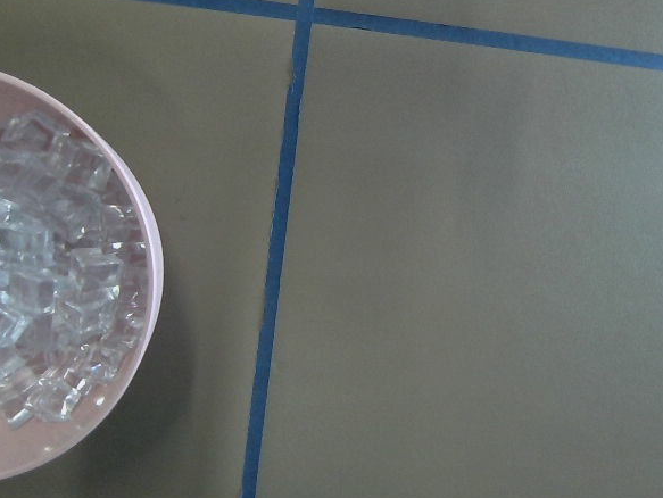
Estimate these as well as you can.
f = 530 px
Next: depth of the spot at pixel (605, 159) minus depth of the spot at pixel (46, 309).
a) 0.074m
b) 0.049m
b
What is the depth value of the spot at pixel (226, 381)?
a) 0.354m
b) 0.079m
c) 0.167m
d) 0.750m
a
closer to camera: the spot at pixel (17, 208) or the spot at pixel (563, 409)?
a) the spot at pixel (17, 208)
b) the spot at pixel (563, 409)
a
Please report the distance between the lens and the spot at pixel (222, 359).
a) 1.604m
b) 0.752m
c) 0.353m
c
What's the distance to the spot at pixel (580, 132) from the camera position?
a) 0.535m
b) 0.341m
b
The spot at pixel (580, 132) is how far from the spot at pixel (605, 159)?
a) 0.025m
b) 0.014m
a
